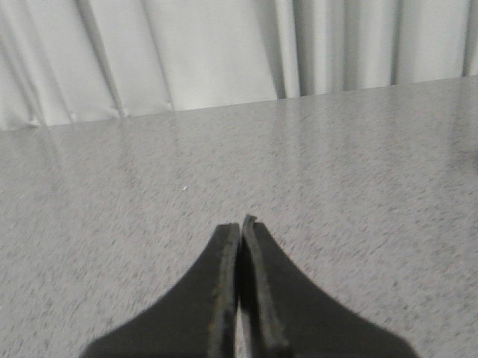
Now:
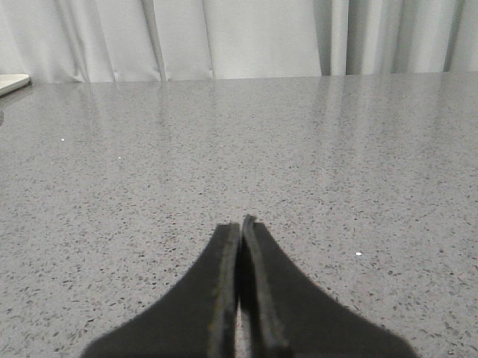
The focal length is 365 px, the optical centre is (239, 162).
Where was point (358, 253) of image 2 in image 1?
hidden
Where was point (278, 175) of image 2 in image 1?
[242, 216]
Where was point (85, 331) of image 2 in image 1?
out of view
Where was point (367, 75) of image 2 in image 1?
[320, 95]
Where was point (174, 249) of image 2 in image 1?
hidden
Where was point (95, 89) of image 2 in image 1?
[54, 133]
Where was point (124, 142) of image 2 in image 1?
[86, 194]
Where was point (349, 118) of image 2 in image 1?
[306, 145]
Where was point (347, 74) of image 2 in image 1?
[301, 95]
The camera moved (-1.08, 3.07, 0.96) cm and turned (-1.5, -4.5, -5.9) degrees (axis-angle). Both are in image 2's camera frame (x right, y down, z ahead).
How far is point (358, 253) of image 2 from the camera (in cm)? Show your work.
Same point in image 1: hidden, so can't triangulate
Depth by eye ~ 22.6 cm
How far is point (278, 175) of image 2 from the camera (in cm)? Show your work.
Same point in image 1: (242, 216)
Lens distortion: small
Corrected for the turn = (242, 216) rotated by (1.5, 4.5, 5.9) degrees = (266, 208)
Parallax in y = 208 - 175 = 33 px
Pixels from centre = 208 - 162 = 46 px
Depth = (focal length * move down - pixels from centre * move ahead) / parallax = (365 * 3.07 - 46 * 0.96) / 33 = (1120.55 - 44.16) / 33 = 1076.39 / 33 = 32.6 cm
